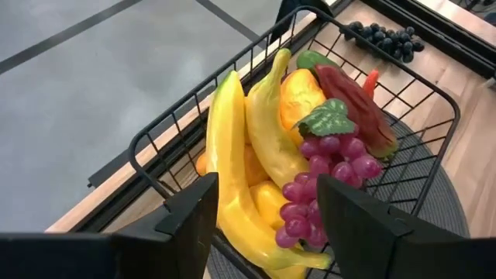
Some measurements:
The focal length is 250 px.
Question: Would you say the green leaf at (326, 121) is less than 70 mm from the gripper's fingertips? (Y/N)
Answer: N

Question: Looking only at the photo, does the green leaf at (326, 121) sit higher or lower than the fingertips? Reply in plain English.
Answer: In the photo, the green leaf at (326, 121) appears higher than the fingertips.

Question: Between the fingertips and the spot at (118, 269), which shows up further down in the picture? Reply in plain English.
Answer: The spot at (118, 269) is further down in the picture.

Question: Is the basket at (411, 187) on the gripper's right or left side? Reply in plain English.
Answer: The side of the gripper that the basket at (411, 187) is on is the right.

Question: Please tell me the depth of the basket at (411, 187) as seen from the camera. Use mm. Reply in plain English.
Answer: Along the camera's viewing axis, the basket at (411, 187) is 362 mm out.

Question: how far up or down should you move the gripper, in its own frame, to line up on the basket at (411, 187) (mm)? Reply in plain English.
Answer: Relative to where the jaws point in the wrist view, the basket at (411, 187) is 130 mm down.

